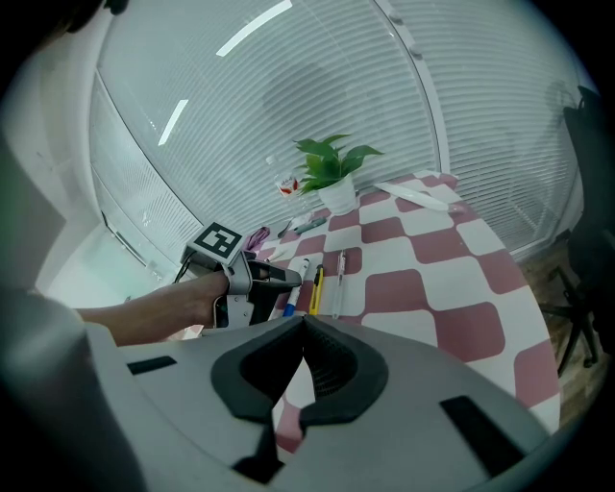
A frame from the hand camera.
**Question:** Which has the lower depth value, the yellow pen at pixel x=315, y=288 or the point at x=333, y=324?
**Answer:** point at x=333, y=324

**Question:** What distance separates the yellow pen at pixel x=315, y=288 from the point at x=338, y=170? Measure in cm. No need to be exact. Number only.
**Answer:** 27

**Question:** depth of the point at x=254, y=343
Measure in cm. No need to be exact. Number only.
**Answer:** 6

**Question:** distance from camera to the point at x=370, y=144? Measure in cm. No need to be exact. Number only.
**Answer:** 37

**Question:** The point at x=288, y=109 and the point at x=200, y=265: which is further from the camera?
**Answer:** point at x=288, y=109

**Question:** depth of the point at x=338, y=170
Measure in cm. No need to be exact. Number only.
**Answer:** 32

